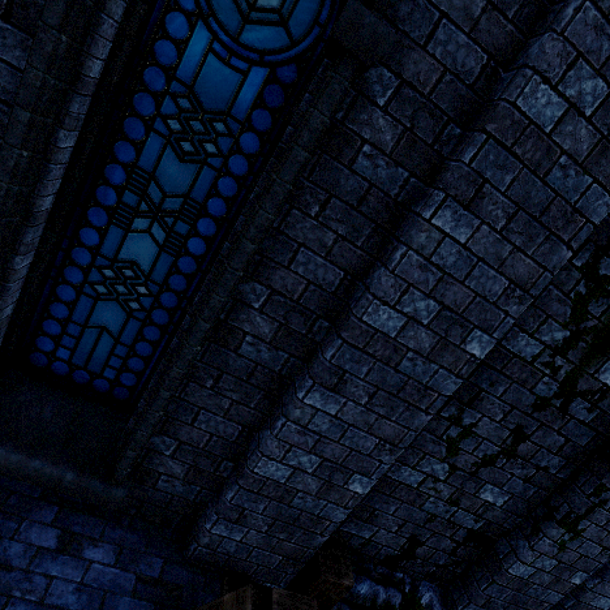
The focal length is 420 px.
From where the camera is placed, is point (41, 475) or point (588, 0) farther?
point (41, 475)

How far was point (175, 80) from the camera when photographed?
9.49 ft

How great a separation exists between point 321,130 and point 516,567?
4.36m

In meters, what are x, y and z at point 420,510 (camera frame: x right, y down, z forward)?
(1.13, 2.02, 3.85)

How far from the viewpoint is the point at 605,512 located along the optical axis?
3.64 metres

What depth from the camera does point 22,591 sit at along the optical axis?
2.72m

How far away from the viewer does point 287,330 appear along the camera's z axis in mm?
3074

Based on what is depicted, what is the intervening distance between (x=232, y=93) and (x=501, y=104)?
1.68 meters

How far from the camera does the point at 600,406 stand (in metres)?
3.54

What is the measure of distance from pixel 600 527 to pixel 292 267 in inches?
153

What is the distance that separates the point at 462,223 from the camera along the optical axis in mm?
2585

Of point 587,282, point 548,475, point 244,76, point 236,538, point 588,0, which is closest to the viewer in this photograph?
point 588,0

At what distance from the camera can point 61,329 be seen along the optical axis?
3.43m

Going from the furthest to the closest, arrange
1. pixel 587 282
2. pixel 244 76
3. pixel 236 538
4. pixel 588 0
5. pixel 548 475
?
1. pixel 548 475
2. pixel 236 538
3. pixel 587 282
4. pixel 244 76
5. pixel 588 0

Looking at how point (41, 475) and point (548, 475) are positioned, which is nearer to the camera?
point (41, 475)

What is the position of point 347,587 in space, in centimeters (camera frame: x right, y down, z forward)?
(38, 253, 347)

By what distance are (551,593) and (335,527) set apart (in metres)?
2.69

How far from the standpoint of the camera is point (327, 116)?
235cm

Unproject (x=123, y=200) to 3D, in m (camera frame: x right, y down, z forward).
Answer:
(-1.28, -0.72, 3.12)

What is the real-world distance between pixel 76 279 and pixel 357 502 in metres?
2.89

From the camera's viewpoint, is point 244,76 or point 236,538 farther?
point 236,538

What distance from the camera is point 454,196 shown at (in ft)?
8.28

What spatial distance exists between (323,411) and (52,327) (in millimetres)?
2261
